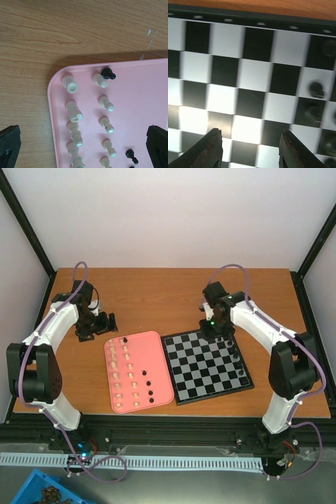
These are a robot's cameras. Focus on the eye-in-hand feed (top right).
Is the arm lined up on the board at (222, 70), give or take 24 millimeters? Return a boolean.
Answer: False
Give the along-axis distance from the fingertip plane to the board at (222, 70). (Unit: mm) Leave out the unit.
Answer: 85
